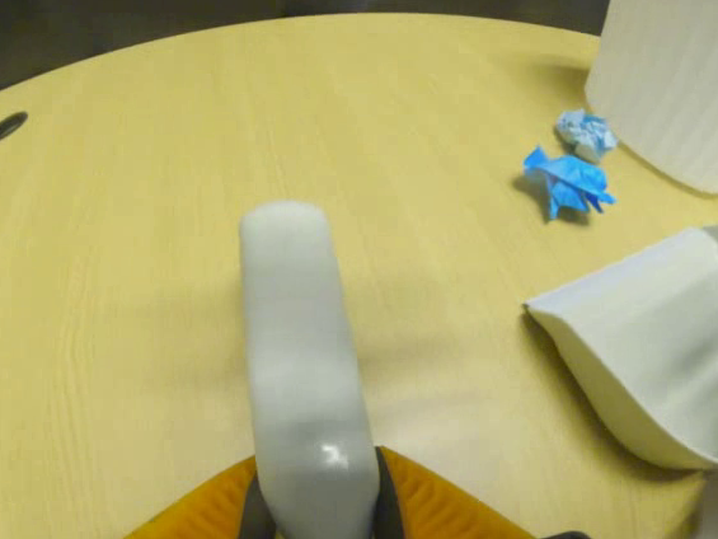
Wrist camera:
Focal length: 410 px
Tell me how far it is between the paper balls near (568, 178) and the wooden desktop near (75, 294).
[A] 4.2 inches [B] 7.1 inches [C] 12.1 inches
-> [C]
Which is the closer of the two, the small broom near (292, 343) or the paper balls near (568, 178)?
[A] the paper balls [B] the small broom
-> [B]
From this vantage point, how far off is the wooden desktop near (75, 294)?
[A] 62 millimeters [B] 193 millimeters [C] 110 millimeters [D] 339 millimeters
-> [B]
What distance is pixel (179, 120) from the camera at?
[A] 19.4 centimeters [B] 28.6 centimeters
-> [B]
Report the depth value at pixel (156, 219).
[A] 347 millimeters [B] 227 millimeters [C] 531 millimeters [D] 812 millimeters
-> [B]
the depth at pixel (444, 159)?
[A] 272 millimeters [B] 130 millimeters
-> [A]
